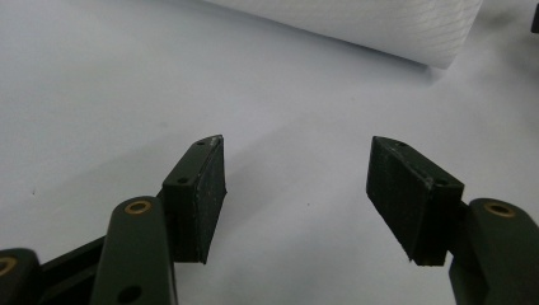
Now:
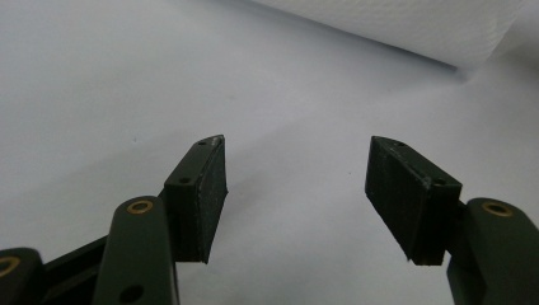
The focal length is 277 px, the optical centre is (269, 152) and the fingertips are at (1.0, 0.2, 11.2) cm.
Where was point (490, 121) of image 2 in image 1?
[465, 121]
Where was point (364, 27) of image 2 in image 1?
[327, 25]
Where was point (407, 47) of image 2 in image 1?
[374, 45]
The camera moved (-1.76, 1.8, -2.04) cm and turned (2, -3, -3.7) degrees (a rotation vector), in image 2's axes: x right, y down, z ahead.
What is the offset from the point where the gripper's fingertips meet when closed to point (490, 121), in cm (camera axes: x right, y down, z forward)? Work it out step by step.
In image 1: (465, 121)
Lens distortion: small
With the camera's turn undone = (465, 121) rotated by (-2, 3, 3.7) degrees = (488, 143)
Shift in y = 143 - 121 = 22 px
Pixels from centre = 143 - 152 = -9 px
Depth = (focal length * move down - pixels from centre * move ahead) / shift = (277 * 1.8 - (-9) * (-2.04)) / 22 = (498.6 - 18.36) / 22 = 480.24 / 22 = 21.8 cm
Right of the camera = (x - centre x) * depth / focal length = (490 - 269) * 21.8 / 277 = 17.4 cm
Down from the camera = (y - centre y) * depth / focal length = (121 - 152) * 21.8 / 277 = -2.4 cm
From the fingertips = (right, down, depth) - fingertips = (17.4, -2.4, 21.8) - (1.0, 0.2, 11.2) = (16.4, -2.6, 10.6) cm
Between the fingers? no
